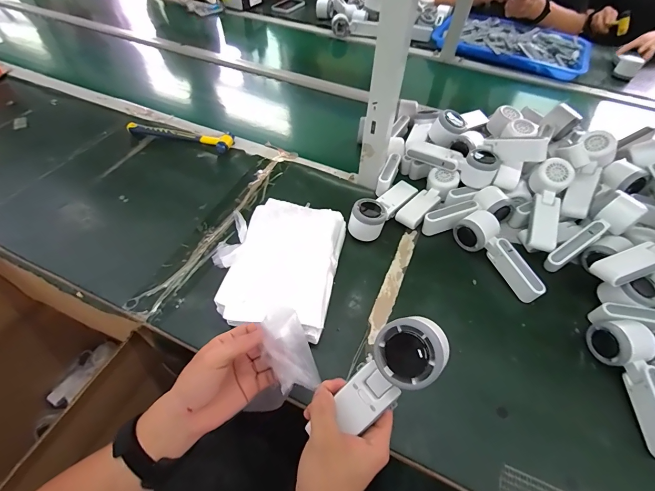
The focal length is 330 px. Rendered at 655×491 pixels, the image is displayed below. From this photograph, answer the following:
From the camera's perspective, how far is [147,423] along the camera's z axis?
337 millimetres

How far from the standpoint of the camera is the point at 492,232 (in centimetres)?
55.5

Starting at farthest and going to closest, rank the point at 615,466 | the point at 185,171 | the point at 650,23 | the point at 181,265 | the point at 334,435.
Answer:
the point at 650,23 > the point at 185,171 > the point at 181,265 > the point at 615,466 > the point at 334,435

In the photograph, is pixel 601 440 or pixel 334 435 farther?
pixel 601 440

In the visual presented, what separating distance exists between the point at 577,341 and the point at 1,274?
1108mm

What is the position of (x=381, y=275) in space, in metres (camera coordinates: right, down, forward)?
(0.089, 0.049, 0.546)

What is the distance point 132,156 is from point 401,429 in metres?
0.727

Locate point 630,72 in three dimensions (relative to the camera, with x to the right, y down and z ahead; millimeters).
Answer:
(919, -523, 997)

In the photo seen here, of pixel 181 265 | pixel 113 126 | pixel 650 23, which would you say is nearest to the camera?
pixel 181 265

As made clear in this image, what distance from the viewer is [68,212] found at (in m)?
0.620

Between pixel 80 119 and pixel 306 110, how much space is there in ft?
5.574

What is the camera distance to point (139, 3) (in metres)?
1.528

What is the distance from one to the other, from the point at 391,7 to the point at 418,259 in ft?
1.206

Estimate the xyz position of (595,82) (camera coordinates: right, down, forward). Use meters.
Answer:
(0.811, -0.492, 0.996)

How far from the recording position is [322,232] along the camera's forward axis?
0.544 meters

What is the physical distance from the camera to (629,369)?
1.463 ft

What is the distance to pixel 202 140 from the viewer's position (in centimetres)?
72.6

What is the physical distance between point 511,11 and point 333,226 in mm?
1080

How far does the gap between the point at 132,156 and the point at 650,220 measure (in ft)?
3.239

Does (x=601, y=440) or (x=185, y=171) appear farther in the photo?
(x=185, y=171)

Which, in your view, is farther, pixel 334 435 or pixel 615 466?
pixel 615 466

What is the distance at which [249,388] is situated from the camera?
1.201 ft

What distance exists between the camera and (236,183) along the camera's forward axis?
2.195 ft
